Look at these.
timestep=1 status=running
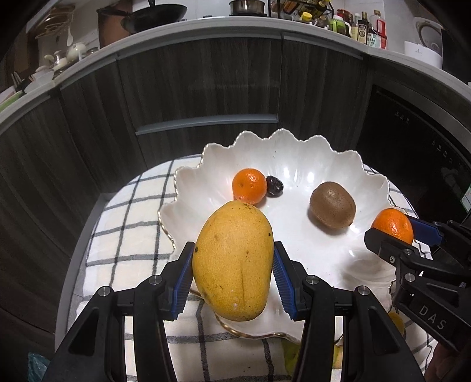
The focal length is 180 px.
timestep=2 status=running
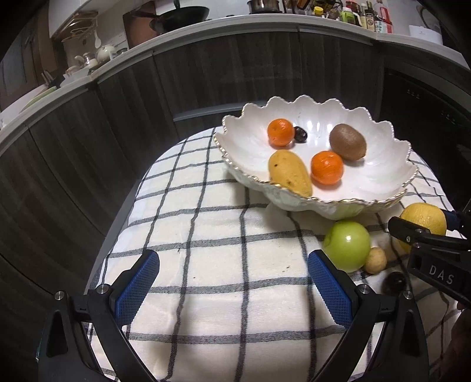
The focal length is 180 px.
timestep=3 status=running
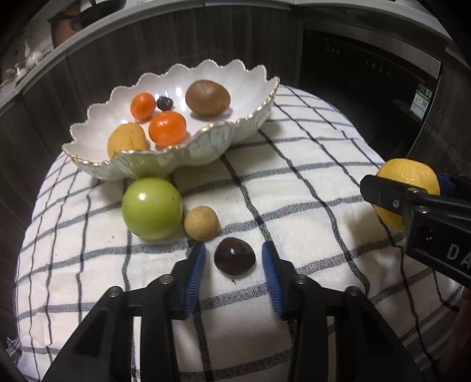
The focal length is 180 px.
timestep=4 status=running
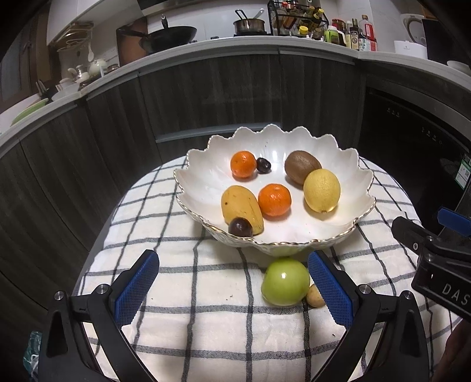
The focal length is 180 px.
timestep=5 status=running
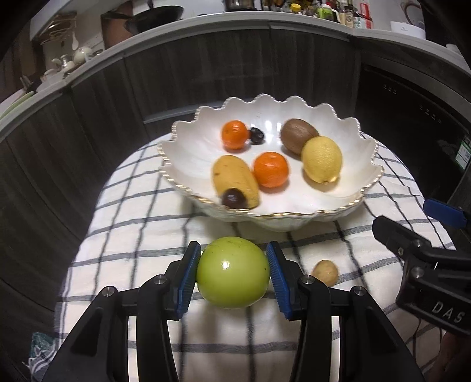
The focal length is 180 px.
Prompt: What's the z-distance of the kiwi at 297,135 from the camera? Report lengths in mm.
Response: 232

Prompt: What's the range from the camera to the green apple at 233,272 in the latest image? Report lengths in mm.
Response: 93

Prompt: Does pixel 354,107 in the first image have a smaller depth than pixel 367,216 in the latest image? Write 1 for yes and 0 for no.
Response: 0

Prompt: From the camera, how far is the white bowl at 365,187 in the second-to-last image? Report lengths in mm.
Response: 197

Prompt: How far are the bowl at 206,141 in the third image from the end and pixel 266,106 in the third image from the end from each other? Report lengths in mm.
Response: 62

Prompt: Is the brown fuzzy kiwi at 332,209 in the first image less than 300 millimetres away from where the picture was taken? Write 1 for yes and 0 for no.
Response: 1

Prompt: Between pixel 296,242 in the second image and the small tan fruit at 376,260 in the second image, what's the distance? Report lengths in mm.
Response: 88

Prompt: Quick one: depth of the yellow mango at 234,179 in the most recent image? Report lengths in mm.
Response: 191

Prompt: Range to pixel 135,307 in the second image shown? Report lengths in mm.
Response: 68

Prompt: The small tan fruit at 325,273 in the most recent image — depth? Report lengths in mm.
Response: 131

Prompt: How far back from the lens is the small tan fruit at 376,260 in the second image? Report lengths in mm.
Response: 123

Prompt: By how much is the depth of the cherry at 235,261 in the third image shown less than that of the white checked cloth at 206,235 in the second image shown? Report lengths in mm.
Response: 93

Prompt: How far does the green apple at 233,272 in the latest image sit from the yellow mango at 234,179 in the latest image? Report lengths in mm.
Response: 115

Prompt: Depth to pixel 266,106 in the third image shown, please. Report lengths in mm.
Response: 137

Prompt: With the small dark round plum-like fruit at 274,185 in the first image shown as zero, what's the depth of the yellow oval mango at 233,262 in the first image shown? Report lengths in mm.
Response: -155

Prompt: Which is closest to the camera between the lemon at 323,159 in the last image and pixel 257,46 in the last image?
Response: lemon at 323,159 in the last image

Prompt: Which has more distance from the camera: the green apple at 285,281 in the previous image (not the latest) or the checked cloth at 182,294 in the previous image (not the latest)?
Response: checked cloth

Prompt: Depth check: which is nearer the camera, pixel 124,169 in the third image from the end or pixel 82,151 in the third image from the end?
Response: pixel 124,169 in the third image from the end

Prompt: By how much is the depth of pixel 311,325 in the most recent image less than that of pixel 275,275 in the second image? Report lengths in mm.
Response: 110

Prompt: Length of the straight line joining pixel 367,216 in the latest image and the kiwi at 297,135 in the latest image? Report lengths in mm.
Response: 145

